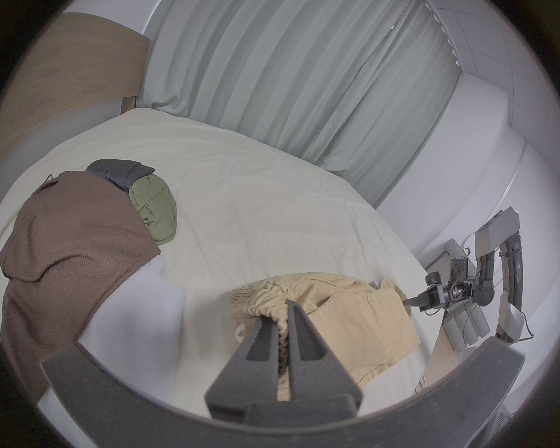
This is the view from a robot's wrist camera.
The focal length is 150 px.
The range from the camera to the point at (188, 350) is 127 millimeters.
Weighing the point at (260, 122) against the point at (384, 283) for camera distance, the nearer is the point at (384, 283).
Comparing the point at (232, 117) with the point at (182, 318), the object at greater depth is the point at (232, 117).
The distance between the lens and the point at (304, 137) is 1171 millimeters.
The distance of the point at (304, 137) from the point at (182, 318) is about 1376 millimeters.
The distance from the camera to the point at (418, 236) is 1460 millimeters.
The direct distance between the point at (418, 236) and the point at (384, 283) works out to 1857 millimeters.
